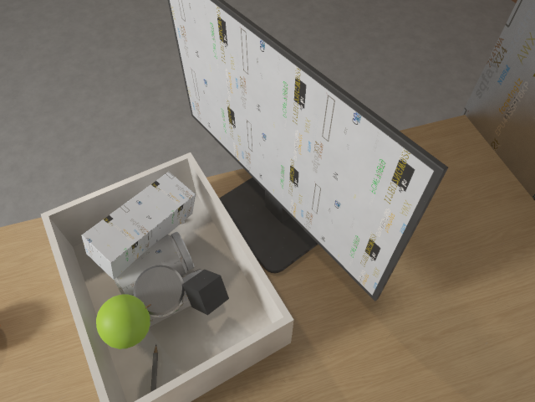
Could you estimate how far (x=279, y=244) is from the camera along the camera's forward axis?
0.874 metres

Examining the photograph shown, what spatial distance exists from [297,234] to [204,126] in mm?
310

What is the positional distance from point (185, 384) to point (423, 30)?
107.48 inches

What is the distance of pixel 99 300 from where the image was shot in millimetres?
816

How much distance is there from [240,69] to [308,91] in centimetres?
16.2

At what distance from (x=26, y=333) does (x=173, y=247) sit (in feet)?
1.021

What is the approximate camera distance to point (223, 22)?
629 mm

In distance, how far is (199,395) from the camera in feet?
2.350

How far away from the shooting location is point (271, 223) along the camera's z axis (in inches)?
35.54

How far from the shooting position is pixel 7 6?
2.918 metres

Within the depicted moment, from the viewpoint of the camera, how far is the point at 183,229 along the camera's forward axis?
0.904m

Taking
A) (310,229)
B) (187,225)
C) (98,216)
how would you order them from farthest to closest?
(187,225), (98,216), (310,229)

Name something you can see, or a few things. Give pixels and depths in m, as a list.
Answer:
- box [139, 224]: 0.735 m
- pencil [155, 369]: 0.735 m

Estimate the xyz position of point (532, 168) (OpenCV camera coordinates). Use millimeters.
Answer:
(572, -70, 927)

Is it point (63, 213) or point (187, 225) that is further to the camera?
point (187, 225)

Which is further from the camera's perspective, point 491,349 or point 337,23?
point 337,23

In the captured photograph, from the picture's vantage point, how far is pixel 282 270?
0.844 m

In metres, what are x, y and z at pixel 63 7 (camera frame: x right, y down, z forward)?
(-1.384, -1.304, 2.902)
